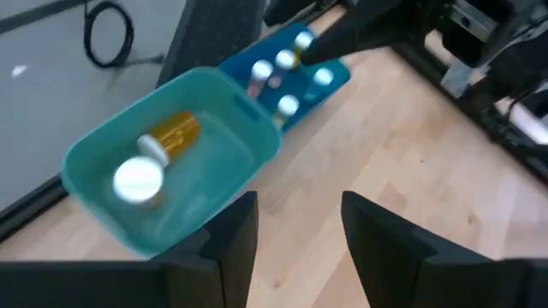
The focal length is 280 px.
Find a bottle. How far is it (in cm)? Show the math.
Pixel: (163, 145)
Endpoints: (160, 125), (182, 152)
Apparent size = √((182 − 160)² + (152 − 125)²) = 35 px
Physical size ≈ 4.3 cm
Depth = focal length × physical size ÷ apparent size = 280 × 4.3 ÷ 35 = 34.4 cm
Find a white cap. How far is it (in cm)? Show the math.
Pixel: (138, 182)
Endpoints: (138, 156), (138, 204)
Apparent size = 204 − 156 = 48 px
Physical size ≈ 4.9 cm
Depth = focal length × physical size ÷ apparent size = 280 × 4.9 ÷ 48 = 28.6 cm
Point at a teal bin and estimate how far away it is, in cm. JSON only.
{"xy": [210, 174], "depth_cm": 36.9}
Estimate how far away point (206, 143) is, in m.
0.383
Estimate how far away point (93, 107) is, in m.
1.180
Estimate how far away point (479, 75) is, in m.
0.618
